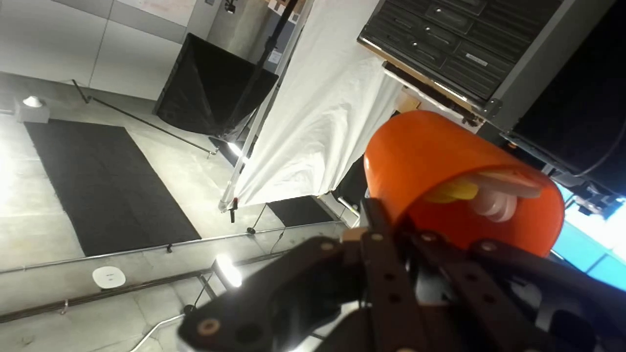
Need depth of the cup at pixel (425, 149) from the camera. Answer in a sentence. Answer: The cup at pixel (425, 149) appears at a camera distance of 0.5 ft.
How far are point (409, 282) and point (518, 100) from each other? Answer in a sentence. Answer: The straight-line distance between point (409, 282) and point (518, 100) is 5.2 ft.
Please report the distance between the lens and point (518, 100). Answer in a sentence. Answer: Seen from the camera, point (518, 100) lies at a depth of 4.7 ft.
How far does point (257, 217) lie from the point of view of this shot? Answer in a sentence. Answer: The depth of point (257, 217) is 14.7 ft.
How far off is point (409, 282) from whoever took this picture? Answer in a sentence. Answer: The distance from the camera to point (409, 282) is 0.3 ft.
Give me the range from the camera to point (600, 106). Answer in a sentence. Answer: Measured from the camera, point (600, 106) is 4.7 ft away.
Find how much deeper point (561, 108) is than point (498, 232) in this image. Answer in a sentence. Answer: Along the optical axis, point (561, 108) lies beyond point (498, 232) by 4.4 ft.
